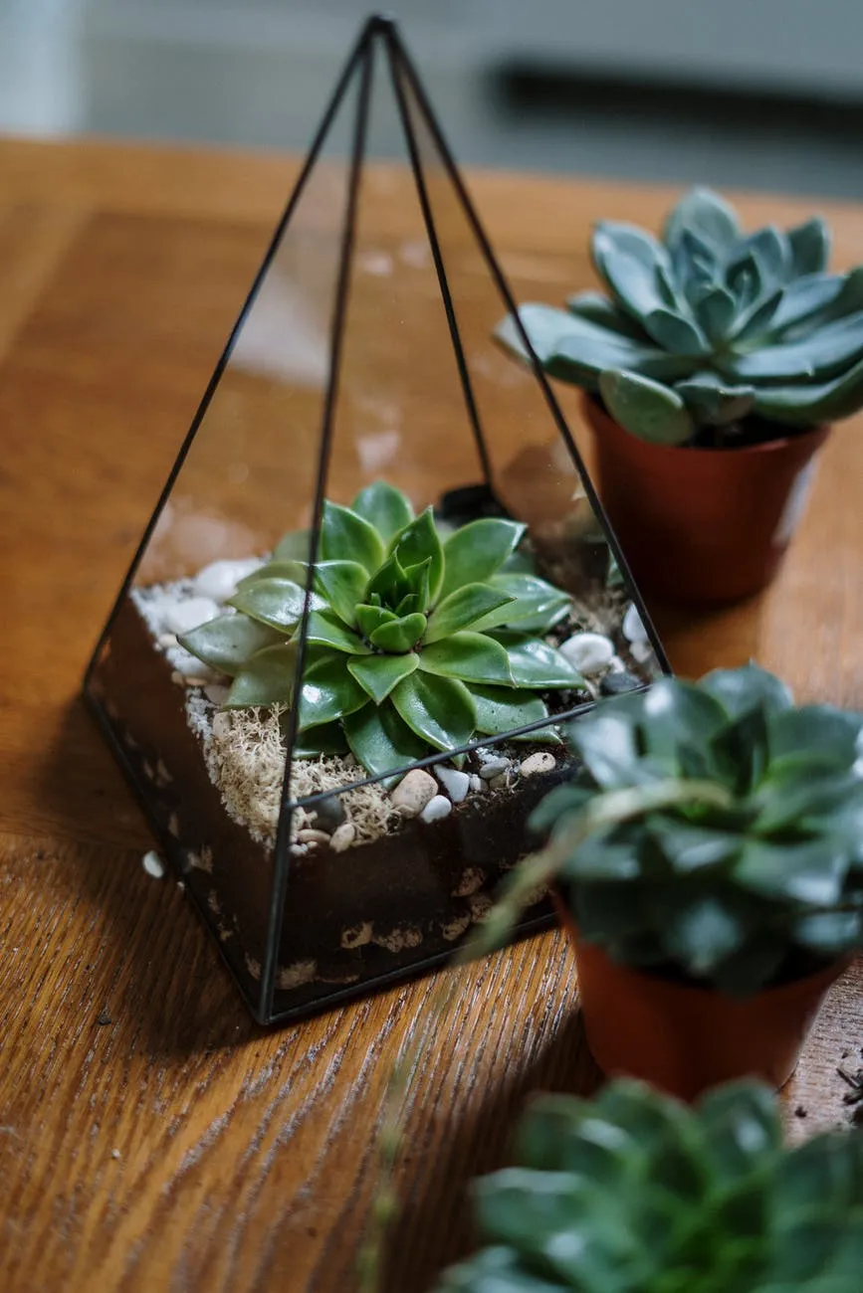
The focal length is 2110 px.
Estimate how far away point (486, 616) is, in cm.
48.7
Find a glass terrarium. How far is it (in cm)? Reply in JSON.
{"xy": [365, 578], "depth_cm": 48.4}
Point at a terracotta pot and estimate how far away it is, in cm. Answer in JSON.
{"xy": [691, 1024], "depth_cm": 41.0}
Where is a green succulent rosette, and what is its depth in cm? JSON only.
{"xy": [393, 637], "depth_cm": 47.0}
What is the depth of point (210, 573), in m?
0.525
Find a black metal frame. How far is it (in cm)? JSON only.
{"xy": [402, 86], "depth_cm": 44.8}
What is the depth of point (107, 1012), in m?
0.460
